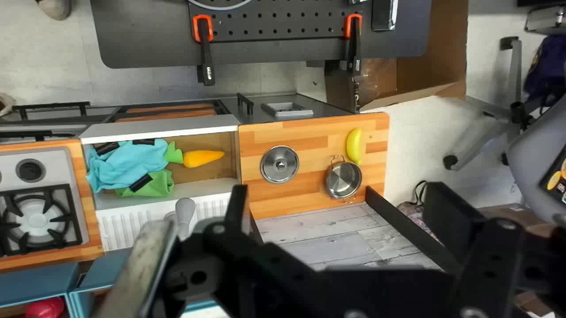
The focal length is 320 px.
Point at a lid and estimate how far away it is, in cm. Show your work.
Position in the image: (280, 160)
Edge pixels: (260, 164), (298, 164)
Apparent span = 298 - 260 = 38 px
Actual span: about 9.7 cm
Depth = focal length * actual span / apparent span = 320 * 9.7 / 38 = 81.7 cm
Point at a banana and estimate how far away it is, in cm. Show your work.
Position in the image: (354, 136)
Edge pixels: (353, 161), (354, 129)
Apparent span = sqrt((354 - 353)^2 + (161 - 129)^2) = 32 px
Actual span: about 8.5 cm
Depth = focal length * actual span / apparent span = 320 * 8.5 / 32 = 85.0 cm
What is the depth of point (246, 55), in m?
0.58
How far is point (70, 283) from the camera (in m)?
0.62
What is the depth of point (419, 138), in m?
1.64
